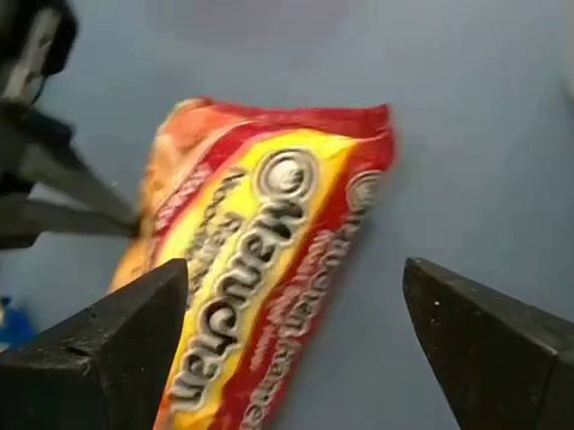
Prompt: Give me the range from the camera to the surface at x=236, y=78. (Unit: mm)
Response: Roughly 231 mm.

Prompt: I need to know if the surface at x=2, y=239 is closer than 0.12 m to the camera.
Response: Nope.

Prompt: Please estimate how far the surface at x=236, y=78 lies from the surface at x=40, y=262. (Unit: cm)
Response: Roughly 19.4 cm.

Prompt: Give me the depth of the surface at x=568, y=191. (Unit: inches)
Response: Roughly 5.1 in.

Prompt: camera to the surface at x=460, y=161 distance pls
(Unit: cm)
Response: Roughly 14.9 cm.

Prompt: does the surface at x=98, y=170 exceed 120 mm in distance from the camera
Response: Yep.

